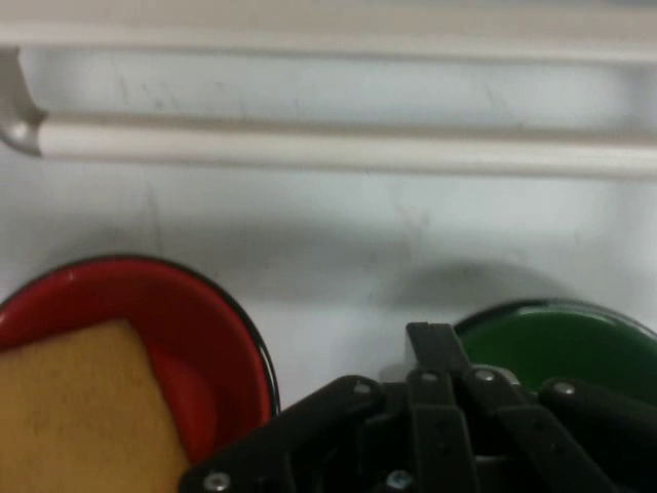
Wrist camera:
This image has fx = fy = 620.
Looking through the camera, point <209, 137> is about 25 cm away.
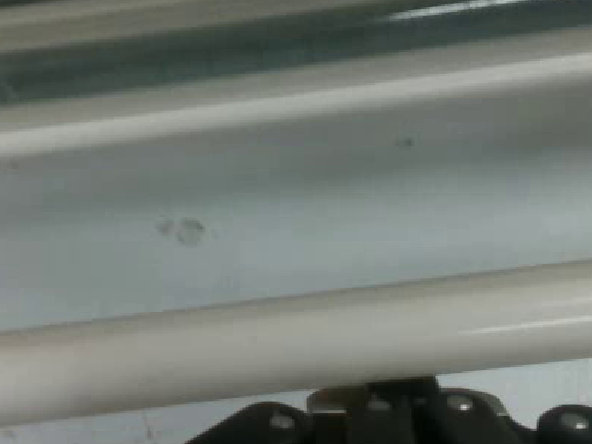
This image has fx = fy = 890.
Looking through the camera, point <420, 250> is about 37 cm away.
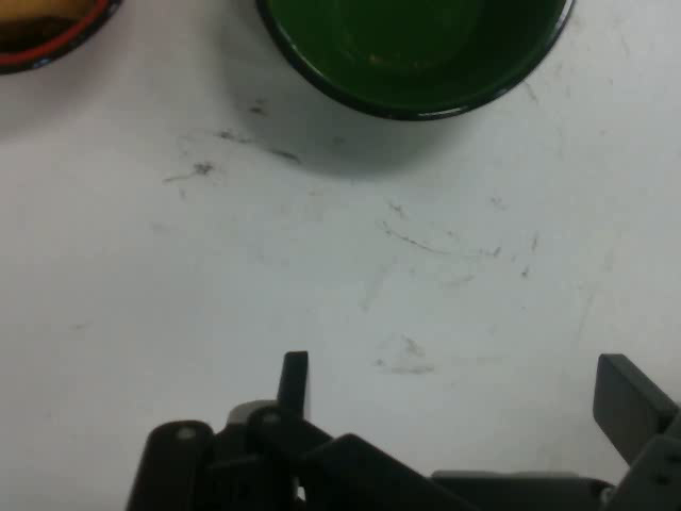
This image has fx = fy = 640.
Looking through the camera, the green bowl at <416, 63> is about 35 cm away.
